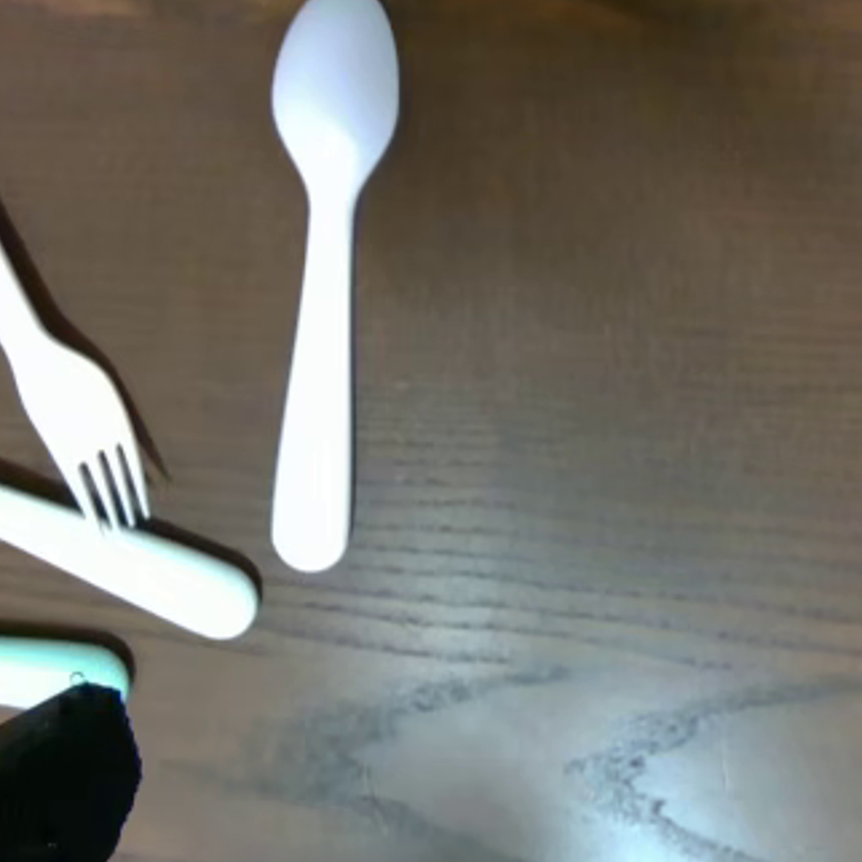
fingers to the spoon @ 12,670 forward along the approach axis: 12.5 centimeters.
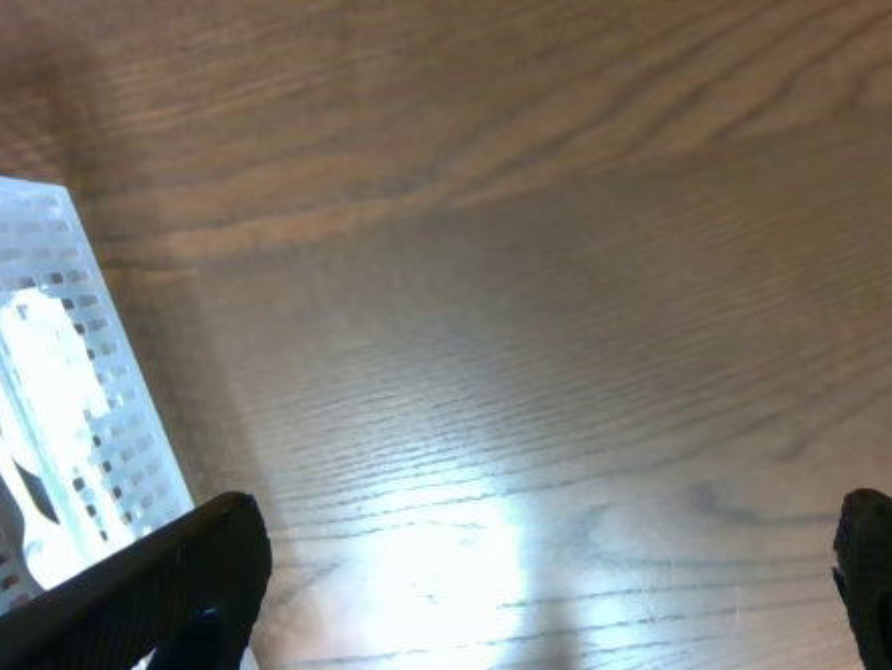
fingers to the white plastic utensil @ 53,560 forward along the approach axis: 20.1 centimeters.
